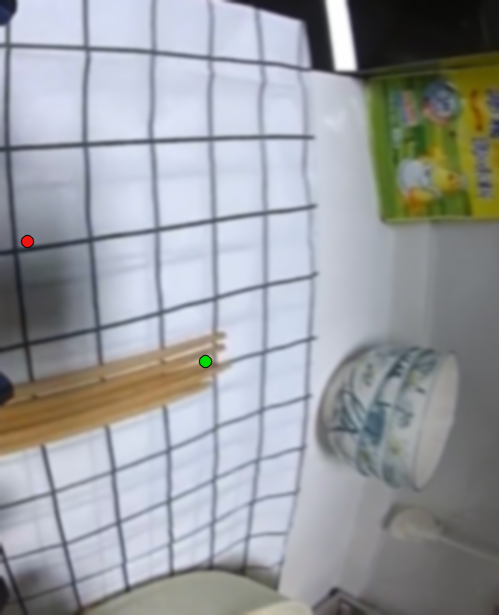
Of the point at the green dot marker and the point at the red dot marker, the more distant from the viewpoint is the point at the green dot marker.
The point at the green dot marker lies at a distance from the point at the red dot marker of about 137 mm.
